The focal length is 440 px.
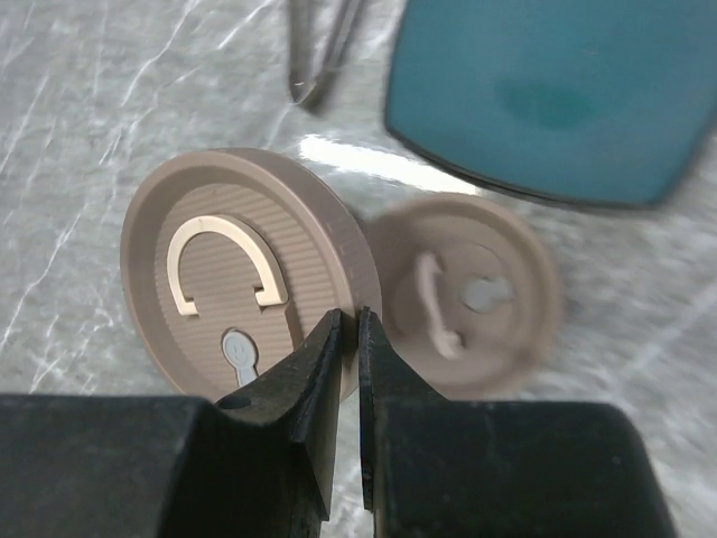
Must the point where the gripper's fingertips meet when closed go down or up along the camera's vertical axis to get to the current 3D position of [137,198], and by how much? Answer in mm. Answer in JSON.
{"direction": "up", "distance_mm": 45}

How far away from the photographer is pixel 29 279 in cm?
41.8

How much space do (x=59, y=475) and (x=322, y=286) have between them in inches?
4.84

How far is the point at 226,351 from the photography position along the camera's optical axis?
6.88 inches

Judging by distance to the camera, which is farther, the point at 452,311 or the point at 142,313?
the point at 452,311

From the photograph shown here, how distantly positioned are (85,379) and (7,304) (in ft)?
0.393

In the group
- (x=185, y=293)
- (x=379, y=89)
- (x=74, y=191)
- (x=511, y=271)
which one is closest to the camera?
(x=185, y=293)

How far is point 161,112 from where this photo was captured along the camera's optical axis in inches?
14.14

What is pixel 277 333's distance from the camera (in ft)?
0.532

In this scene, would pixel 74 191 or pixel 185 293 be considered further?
pixel 74 191

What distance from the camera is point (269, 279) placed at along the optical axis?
0.154 m

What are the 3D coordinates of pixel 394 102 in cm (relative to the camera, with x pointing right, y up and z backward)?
(1.8, 10.4, -27.8)

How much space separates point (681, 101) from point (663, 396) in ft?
0.548

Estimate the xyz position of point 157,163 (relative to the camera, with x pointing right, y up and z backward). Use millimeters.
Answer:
(-174, 86, -364)

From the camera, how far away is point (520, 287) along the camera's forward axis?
0.221m

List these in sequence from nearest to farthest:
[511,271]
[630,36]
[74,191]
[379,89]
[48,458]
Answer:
[48,458] < [511,271] < [630,36] < [379,89] < [74,191]

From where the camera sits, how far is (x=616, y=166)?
0.243 m

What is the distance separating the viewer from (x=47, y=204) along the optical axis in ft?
1.328

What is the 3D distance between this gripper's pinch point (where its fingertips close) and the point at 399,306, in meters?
0.093

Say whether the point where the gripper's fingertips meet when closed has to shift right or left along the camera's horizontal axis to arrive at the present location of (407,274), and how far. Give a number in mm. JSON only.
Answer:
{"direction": "right", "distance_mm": 27}

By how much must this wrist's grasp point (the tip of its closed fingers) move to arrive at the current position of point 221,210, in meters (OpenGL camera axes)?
(-0.049, 0.039, -0.013)

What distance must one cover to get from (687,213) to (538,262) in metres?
0.109

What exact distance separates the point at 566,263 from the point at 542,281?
6.6 cm

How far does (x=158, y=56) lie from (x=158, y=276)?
260 millimetres

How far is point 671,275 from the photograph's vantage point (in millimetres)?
253

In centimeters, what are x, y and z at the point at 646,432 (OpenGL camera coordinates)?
(16.8, -9.9, -26.1)

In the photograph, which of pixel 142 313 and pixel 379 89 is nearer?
pixel 142 313
